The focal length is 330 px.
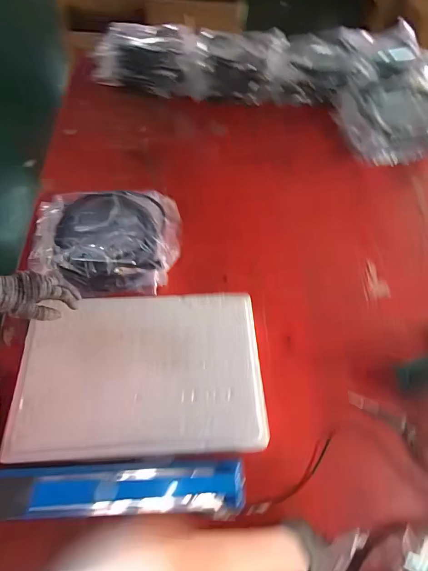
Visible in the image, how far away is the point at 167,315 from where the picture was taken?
64.4 centimetres

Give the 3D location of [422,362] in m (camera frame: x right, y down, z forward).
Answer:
(0.391, 0.144, 0.622)

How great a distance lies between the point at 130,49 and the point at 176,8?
1012 millimetres

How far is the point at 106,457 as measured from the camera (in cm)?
51.9

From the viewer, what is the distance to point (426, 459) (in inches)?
22.99

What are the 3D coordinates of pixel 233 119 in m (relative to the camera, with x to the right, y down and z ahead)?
(0.064, -0.539, 1.077)

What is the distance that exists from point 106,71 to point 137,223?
621mm

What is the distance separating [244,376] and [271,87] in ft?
2.78

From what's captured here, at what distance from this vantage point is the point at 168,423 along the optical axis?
551mm

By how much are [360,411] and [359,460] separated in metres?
0.09

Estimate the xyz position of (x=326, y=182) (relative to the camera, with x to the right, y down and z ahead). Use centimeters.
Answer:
(39.6, -36.4, 116.5)

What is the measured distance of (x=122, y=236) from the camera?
2.260 feet

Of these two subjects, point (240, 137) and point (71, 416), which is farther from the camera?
point (240, 137)

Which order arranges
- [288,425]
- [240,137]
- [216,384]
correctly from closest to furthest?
[216,384]
[288,425]
[240,137]

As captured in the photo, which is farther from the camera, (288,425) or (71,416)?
(288,425)

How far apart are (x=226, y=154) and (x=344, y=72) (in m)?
0.42

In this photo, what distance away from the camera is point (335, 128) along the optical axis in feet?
3.50

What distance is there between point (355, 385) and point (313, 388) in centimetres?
8.1

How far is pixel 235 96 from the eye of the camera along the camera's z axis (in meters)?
1.00

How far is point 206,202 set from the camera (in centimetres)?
129.4

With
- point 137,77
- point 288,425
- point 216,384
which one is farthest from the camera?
point 137,77

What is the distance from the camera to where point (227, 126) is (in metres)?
1.10

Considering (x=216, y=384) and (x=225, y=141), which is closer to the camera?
(x=216, y=384)
